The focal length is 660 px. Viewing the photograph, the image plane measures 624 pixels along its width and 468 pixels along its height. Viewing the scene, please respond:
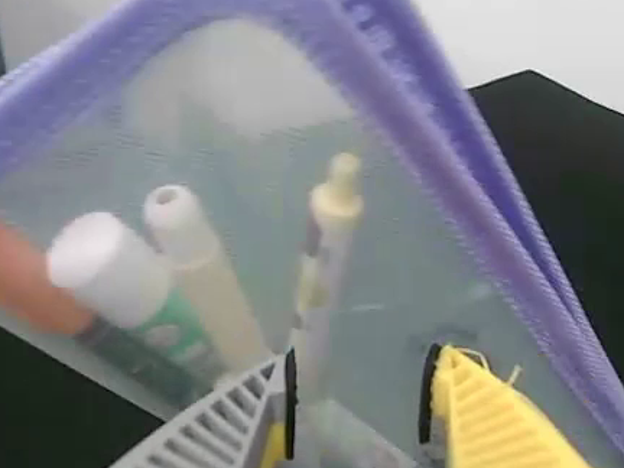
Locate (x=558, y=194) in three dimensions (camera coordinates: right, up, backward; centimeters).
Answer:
(18.3, 3.0, -48.2)

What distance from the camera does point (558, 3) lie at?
2.235ft

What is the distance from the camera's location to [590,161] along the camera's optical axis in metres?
0.526

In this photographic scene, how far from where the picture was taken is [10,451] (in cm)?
28.9

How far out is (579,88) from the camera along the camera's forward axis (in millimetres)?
685

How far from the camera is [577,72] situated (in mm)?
685

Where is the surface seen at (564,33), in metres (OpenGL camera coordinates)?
(0.269, 0.214, -0.687)

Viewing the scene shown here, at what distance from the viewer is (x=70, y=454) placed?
0.290m

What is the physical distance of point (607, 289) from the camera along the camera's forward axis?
400 mm

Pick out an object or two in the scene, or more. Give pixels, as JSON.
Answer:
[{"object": "thin pen", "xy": [325, 247]}, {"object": "pouch", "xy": [497, 291]}, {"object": "white cap", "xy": [109, 269]}, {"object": "cream marker", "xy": [201, 278]}]

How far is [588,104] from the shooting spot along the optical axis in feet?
2.013
